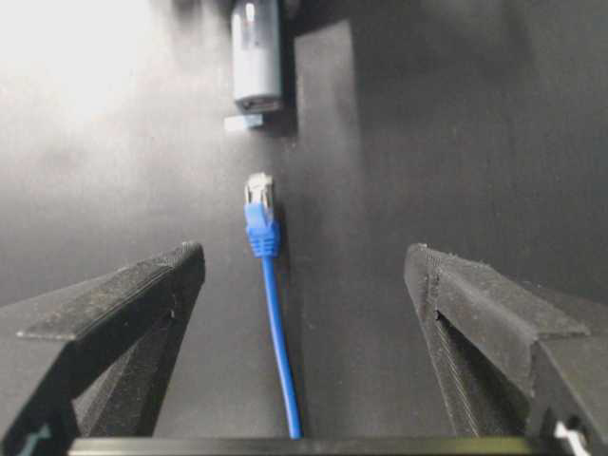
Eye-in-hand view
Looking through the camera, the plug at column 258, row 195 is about 0.269 m away.
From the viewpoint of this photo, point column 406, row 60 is 0.292 m away.
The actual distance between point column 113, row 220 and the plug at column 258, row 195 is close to 0.071 m.
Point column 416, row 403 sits 0.259 m from the camera.
